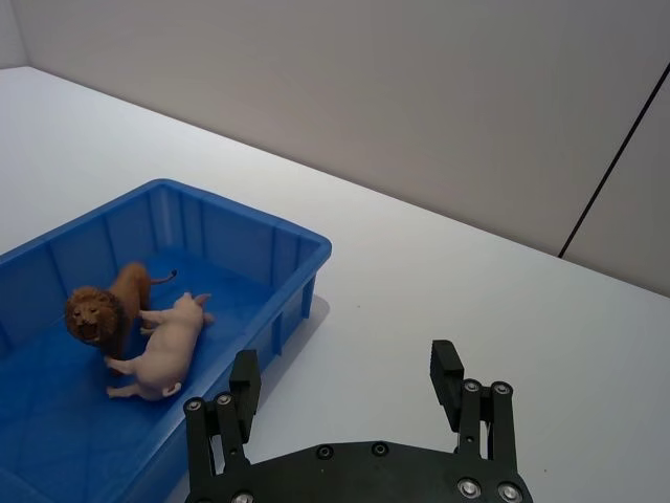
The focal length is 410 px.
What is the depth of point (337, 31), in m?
0.49
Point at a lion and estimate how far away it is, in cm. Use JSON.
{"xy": [101, 314], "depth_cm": 25.2}
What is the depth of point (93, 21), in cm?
64.2
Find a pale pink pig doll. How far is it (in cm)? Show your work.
Pixel: (159, 369)
Edges: (132, 395), (178, 299)
Apparent size = sqrt((178 - 132)^2 + (395 - 299)^2) = 106 px
Physical size: about 7.5 cm
Depth = focal length * physical size / apparent size = 410 * 7.5 / 106 = 29.0 cm
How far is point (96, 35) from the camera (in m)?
0.65
